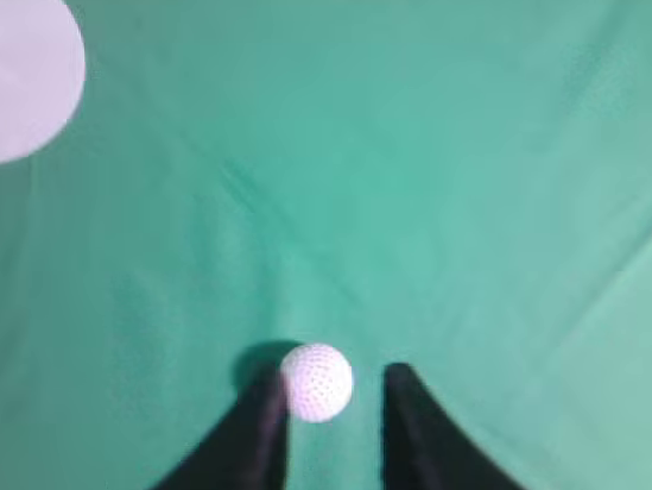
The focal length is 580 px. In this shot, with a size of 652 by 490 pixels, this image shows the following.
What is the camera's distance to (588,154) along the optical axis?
34.1 cm

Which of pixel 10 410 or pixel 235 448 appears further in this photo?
pixel 10 410

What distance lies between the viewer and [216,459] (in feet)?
0.260

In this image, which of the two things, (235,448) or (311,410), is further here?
(311,410)

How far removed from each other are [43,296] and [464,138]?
0.863 feet

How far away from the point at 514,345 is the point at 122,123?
0.265 m

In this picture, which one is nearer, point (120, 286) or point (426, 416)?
point (426, 416)

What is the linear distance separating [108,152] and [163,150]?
33mm

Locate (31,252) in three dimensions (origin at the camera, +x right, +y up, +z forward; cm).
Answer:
(-17.2, -0.4, 34.6)

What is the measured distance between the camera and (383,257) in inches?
13.33

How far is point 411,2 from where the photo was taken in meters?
0.357

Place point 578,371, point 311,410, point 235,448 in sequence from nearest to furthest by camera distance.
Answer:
1. point 235,448
2. point 311,410
3. point 578,371

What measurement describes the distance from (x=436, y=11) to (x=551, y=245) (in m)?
0.158

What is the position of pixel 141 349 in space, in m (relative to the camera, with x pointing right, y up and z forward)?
(-0.105, -0.059, 0.337)

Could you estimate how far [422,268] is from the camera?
337 mm

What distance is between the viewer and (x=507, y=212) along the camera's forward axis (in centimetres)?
33.9

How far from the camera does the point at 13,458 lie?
0.331m

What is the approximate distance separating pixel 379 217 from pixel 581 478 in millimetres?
180

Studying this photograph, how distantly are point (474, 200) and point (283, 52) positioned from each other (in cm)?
14.7

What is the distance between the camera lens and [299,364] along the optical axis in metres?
0.296

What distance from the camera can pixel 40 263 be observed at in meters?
0.345

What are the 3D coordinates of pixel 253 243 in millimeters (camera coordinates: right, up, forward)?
(-42, 1, 342)

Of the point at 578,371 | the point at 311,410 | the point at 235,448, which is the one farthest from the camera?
the point at 578,371
